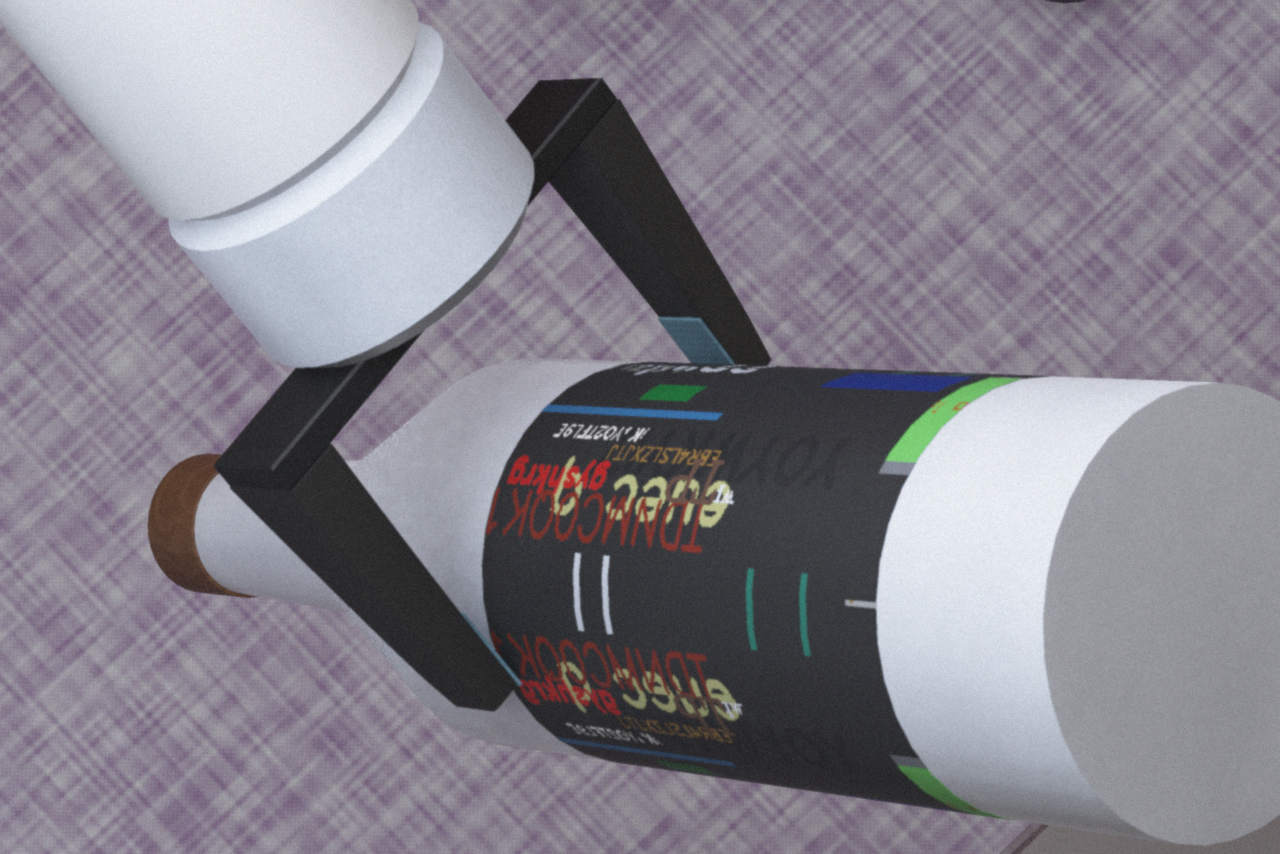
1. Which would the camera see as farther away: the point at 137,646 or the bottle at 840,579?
point at 137,646
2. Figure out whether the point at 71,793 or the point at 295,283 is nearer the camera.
point at 295,283
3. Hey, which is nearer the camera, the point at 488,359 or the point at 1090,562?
point at 1090,562
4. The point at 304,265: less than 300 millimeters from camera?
no
